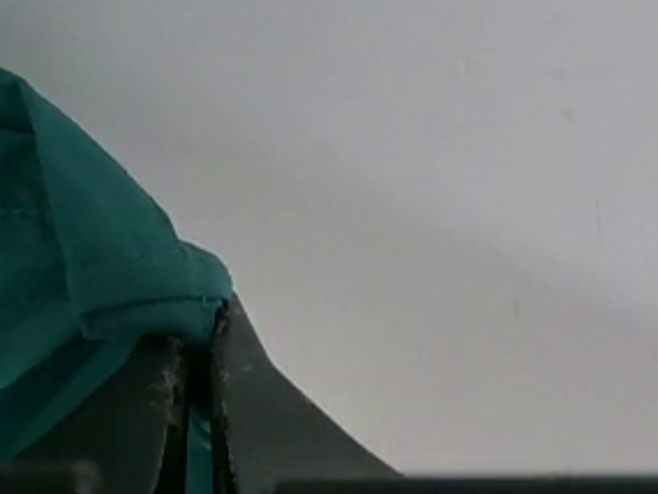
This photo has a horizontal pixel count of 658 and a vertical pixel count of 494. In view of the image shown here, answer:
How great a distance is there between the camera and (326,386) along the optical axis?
0.560 meters

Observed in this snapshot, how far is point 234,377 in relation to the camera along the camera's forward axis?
0.108 metres

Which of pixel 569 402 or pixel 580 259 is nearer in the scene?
pixel 580 259

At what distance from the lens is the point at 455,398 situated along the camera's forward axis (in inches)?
20.36

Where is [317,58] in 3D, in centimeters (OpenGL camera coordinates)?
(-0.4, 5.7, -27.3)

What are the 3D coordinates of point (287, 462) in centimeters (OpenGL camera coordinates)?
(-0.4, -1.9, -8.4)

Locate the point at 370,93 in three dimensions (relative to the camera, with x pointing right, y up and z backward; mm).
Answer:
(12, 48, -282)

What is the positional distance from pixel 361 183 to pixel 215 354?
8.66 inches

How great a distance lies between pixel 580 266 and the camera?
1.131 feet

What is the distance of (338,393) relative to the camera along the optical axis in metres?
0.567

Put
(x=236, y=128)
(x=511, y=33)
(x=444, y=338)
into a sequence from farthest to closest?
1. (x=444, y=338)
2. (x=236, y=128)
3. (x=511, y=33)

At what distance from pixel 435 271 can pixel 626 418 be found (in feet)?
0.502

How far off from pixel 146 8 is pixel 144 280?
0.516 feet

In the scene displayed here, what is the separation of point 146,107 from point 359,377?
0.251 meters

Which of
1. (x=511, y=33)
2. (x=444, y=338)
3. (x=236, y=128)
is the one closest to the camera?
(x=511, y=33)

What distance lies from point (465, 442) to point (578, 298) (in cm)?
23.6

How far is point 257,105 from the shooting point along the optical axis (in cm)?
30.5

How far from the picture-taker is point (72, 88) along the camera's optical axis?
1.077ft

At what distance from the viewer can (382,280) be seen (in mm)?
403

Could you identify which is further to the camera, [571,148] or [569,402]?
[569,402]

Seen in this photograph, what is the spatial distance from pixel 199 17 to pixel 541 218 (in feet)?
0.438

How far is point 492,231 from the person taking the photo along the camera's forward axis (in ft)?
1.114

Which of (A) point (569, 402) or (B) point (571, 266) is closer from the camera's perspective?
(B) point (571, 266)
